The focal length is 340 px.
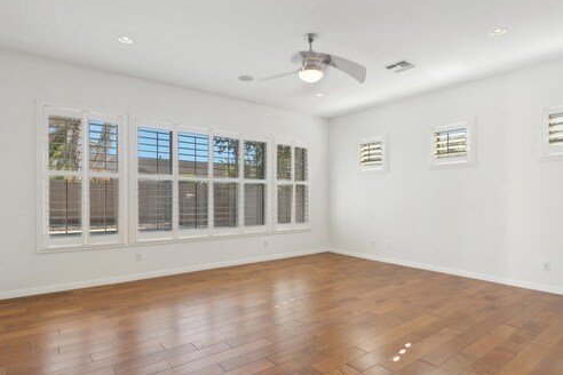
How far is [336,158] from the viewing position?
24.6 feet

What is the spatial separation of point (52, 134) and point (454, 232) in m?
5.98

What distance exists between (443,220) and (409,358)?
138 inches

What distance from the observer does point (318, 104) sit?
21.6ft

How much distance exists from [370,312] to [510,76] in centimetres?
390

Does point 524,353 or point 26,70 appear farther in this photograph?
point 26,70

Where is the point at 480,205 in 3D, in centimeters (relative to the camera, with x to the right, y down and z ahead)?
(301, 27, 505)

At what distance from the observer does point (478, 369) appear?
7.67 feet

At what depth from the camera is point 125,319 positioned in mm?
3443

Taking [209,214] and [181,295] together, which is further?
[209,214]

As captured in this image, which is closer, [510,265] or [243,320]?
[243,320]

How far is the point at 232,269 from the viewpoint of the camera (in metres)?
5.80

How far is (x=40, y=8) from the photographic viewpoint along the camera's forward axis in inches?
133

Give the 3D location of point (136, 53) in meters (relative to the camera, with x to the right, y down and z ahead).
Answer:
(-1.78, -1.65, 4.35)

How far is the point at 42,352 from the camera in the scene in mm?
2716

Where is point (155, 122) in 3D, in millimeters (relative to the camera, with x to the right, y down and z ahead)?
(-1945, -988, 5392)

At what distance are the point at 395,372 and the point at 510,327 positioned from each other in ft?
5.22

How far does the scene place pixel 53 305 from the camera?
390cm

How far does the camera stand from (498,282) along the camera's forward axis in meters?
4.73

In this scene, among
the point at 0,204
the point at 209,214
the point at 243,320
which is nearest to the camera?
the point at 243,320

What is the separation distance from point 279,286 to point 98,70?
393cm

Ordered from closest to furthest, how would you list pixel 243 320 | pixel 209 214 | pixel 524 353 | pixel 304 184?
pixel 524 353 → pixel 243 320 → pixel 209 214 → pixel 304 184

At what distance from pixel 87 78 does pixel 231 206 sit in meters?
2.89
